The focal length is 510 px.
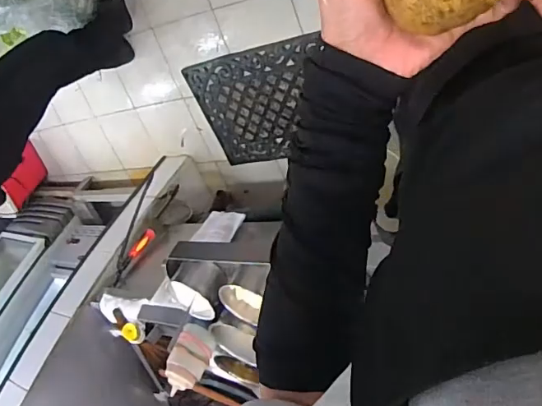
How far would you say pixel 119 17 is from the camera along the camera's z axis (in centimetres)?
181.7

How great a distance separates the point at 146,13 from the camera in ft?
5.765

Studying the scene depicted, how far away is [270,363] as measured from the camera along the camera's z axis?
1.276 feet

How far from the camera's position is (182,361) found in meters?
1.042

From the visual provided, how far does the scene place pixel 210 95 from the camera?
6.243 feet

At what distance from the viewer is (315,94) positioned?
0.327 metres
